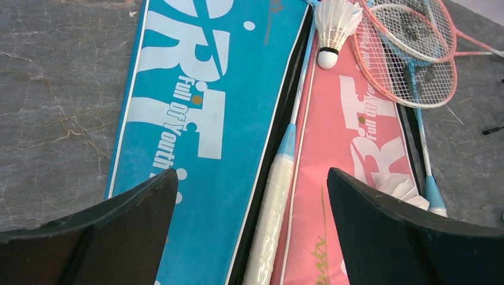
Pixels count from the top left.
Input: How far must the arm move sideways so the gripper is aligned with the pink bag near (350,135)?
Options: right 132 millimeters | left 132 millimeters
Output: right 132 millimeters
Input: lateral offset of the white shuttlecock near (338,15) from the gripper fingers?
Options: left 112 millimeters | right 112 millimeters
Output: right 112 millimeters
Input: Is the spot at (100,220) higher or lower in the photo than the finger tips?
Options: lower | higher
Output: lower
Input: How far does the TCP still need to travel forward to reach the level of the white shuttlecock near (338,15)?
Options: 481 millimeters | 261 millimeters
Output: 261 millimeters
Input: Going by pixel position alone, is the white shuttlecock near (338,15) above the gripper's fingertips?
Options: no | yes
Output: yes
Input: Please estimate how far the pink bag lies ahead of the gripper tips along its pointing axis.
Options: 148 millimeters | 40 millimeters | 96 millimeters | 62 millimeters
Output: 148 millimeters
